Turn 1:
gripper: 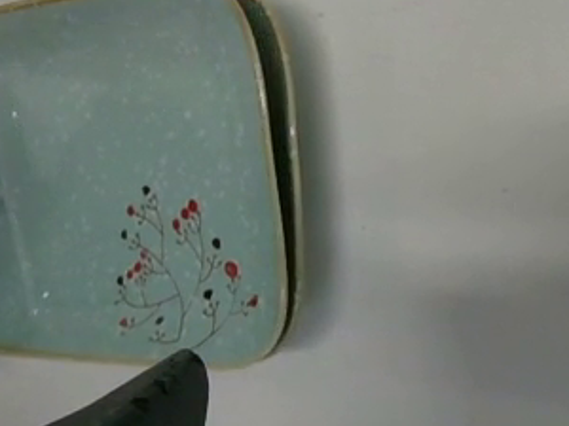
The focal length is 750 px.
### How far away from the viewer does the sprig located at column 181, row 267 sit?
28.4 centimeters

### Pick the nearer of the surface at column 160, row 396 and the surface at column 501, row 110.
the surface at column 160, row 396

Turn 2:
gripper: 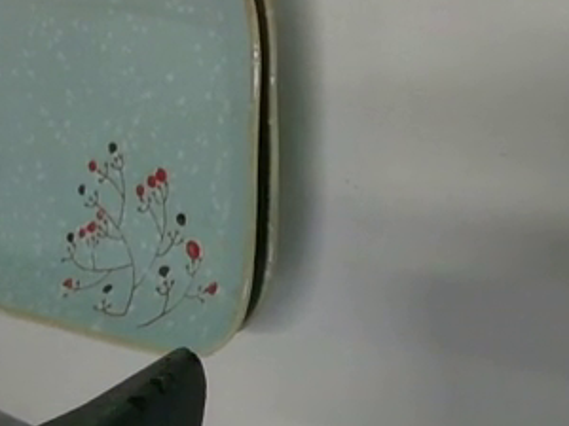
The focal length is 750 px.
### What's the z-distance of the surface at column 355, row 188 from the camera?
23.6 centimeters

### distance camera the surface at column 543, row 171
19.7 centimeters

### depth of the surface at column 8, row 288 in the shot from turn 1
34.0 centimeters

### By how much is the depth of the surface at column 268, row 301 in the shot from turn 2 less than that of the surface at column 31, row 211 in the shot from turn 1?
6.4 centimeters

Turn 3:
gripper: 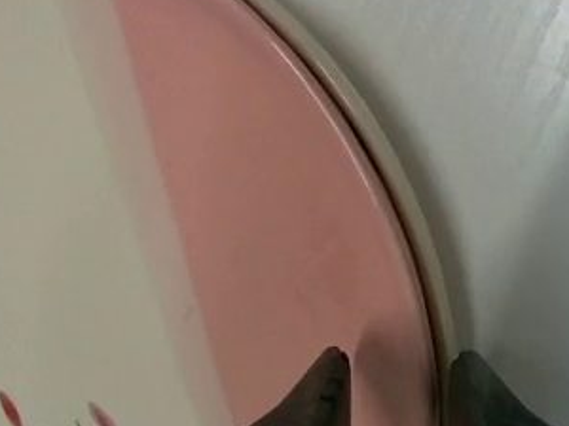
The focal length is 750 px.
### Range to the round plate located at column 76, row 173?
19.5 centimeters

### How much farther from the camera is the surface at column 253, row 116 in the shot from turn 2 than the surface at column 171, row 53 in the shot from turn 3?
5.1 centimeters

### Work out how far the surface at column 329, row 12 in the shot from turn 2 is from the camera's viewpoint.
23.1 centimeters

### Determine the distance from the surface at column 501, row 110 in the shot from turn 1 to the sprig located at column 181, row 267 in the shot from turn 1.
13.1 centimeters

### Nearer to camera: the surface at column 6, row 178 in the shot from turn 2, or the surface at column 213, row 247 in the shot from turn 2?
the surface at column 213, row 247 in the shot from turn 2

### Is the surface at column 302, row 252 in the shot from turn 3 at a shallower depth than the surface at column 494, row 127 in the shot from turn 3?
no

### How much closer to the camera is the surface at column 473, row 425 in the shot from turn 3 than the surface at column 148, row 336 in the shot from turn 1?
19.3 centimeters

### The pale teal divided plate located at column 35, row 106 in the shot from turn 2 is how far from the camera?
28.8 centimeters

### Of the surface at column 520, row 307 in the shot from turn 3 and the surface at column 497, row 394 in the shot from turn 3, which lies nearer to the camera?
the surface at column 497, row 394 in the shot from turn 3

